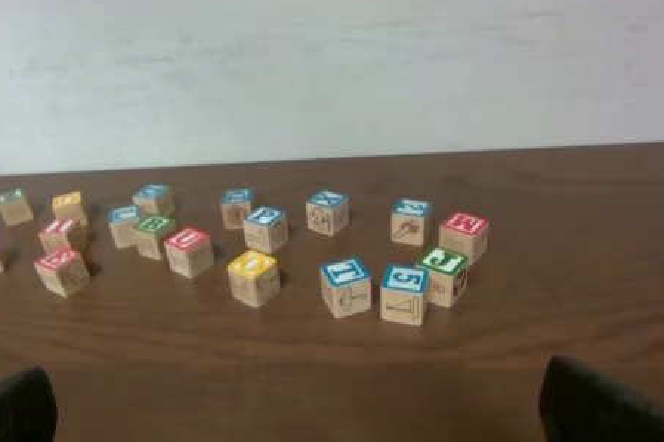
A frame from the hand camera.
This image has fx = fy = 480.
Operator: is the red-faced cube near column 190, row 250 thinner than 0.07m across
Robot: Yes
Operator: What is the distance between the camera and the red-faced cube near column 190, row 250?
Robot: About 0.412m.
